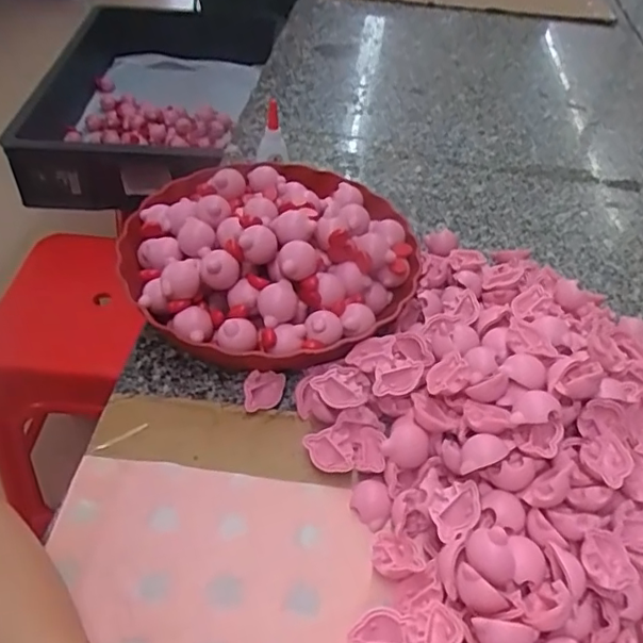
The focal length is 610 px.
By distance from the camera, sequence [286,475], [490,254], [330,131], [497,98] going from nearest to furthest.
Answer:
[286,475] → [490,254] → [330,131] → [497,98]

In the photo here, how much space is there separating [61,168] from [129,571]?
0.72 metres

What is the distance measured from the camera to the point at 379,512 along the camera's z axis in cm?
37.8

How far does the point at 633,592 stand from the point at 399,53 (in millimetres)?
733

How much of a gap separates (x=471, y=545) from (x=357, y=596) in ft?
0.24

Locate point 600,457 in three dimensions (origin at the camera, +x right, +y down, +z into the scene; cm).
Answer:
(16.7, 8.1, 36.2)

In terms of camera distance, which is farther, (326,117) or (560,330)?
(326,117)

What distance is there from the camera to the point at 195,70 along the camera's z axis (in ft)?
4.36

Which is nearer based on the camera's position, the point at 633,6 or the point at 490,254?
the point at 490,254

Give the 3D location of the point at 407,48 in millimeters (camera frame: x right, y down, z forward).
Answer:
(123, -391, 868)

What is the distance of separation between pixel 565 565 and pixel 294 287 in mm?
247

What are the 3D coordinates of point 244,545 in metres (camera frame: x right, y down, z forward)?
(-0.047, 0.135, 0.366)

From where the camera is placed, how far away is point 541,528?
33.8cm

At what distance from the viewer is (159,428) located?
0.42m

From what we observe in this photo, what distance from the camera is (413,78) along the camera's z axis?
0.80 metres

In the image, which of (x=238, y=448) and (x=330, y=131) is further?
(x=330, y=131)

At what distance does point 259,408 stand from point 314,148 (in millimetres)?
373

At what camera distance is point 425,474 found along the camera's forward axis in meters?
0.38

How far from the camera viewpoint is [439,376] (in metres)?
0.40

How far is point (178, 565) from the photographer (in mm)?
350

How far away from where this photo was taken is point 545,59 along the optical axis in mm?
871

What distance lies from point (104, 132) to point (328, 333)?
2.787 feet

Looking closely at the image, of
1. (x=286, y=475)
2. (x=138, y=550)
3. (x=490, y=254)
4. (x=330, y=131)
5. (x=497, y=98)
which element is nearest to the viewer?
(x=138, y=550)
